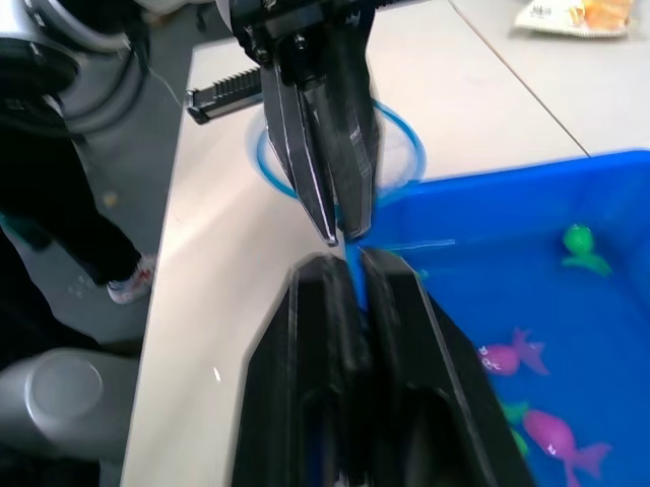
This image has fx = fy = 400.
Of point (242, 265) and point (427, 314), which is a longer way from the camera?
point (242, 265)
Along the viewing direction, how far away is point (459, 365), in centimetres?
around 6.1 centimetres
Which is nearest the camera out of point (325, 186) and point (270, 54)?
point (325, 186)
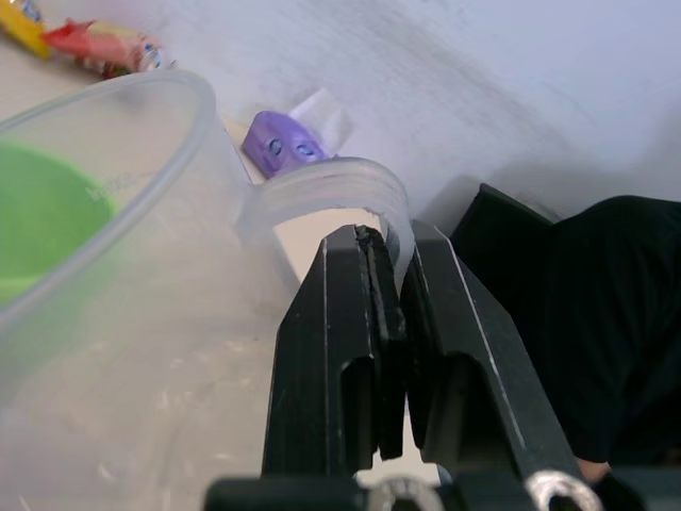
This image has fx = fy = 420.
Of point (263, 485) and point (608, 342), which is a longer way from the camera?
point (608, 342)
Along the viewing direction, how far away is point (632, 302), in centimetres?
around 59.0 centimetres
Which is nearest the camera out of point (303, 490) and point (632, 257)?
point (303, 490)
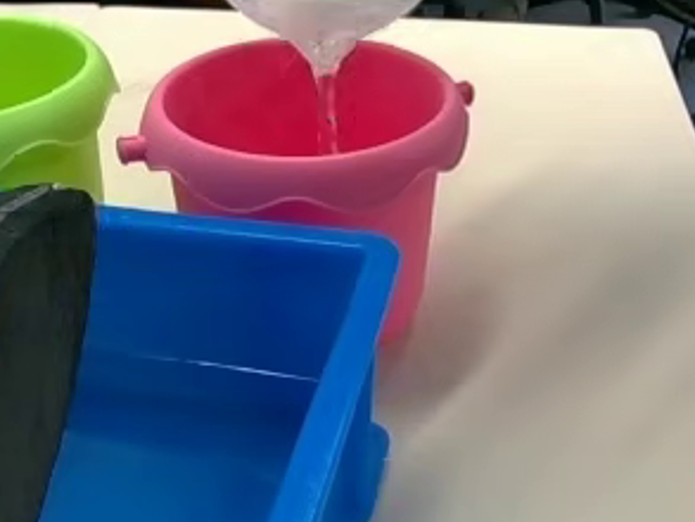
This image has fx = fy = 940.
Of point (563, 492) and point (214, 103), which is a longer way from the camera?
point (214, 103)
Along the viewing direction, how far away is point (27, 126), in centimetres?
around 32.1 centimetres
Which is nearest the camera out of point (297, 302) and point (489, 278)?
point (297, 302)
